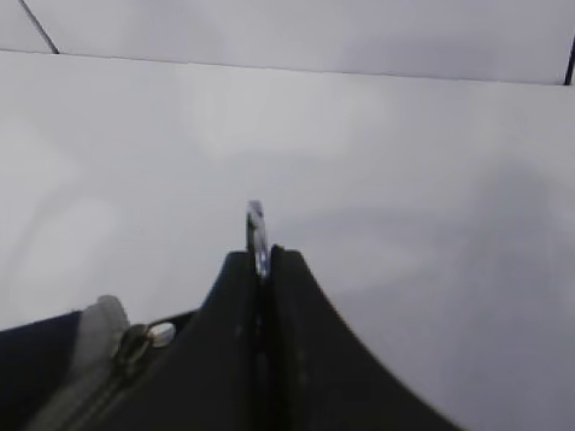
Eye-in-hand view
Prompt: How much distance lies between point (43, 120) and point (170, 240), point to point in centimeters?
Response: 17 centimeters

Prompt: Does point (355, 389) appear deeper in the image than point (168, 71)? (Y/N)
Response: N

Prompt: Next: point (435, 344) or point (170, 240), which is closer to the camera?
Response: Point (435, 344)

Prompt: Tell me how far into the scene point (43, 120) sits, measured from the camera. Measure in centimeters.
Response: 45 centimeters

Prompt: How far does the camera sit from point (205, 216) in centimeters?
Response: 37 centimeters

